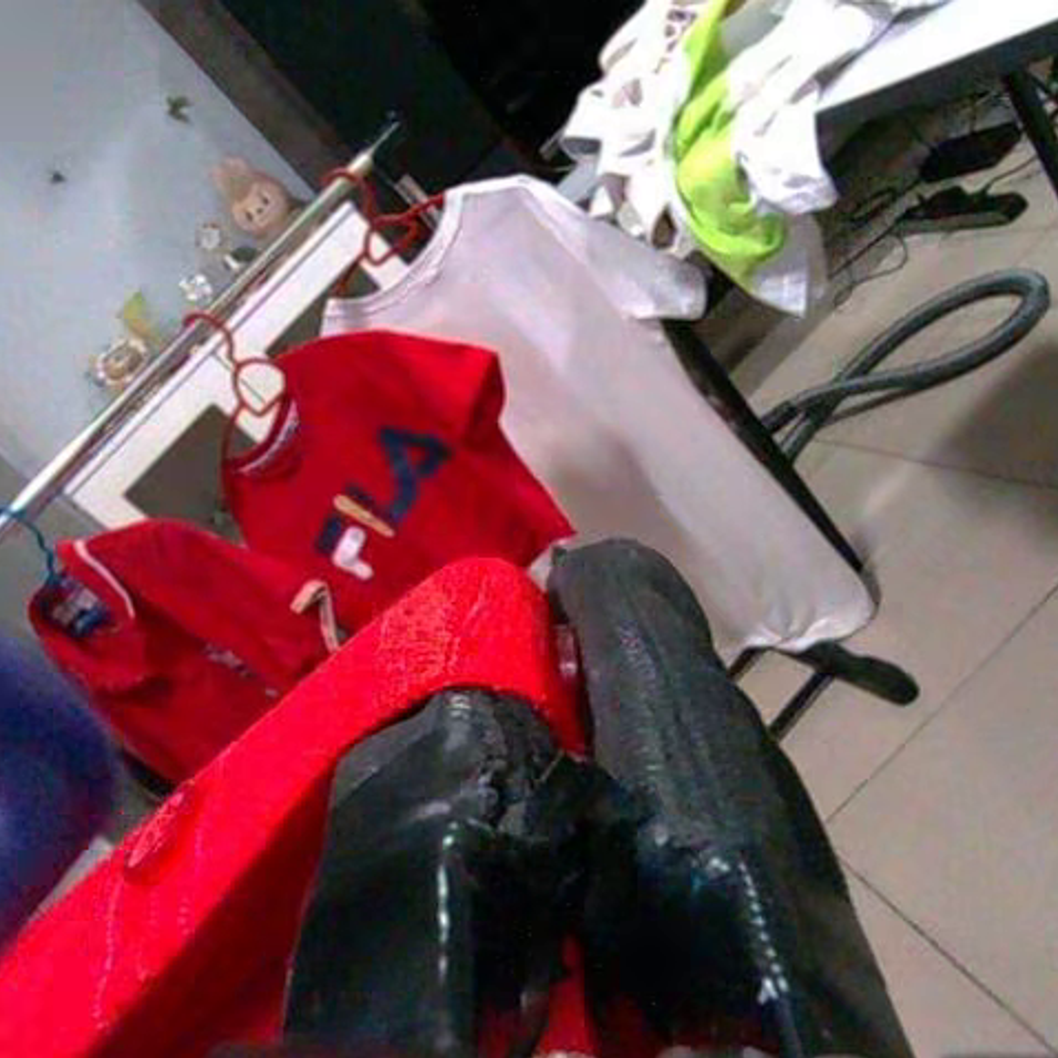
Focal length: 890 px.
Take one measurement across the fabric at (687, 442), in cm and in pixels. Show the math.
Real size ≈ 69.3 cm
Endpoints: (433, 236), (865, 586)
Size in pixels = √((865 − 433)² + (586 − 236)²) = 556 px
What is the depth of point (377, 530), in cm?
103.4
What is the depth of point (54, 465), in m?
0.947
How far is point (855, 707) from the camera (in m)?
1.117
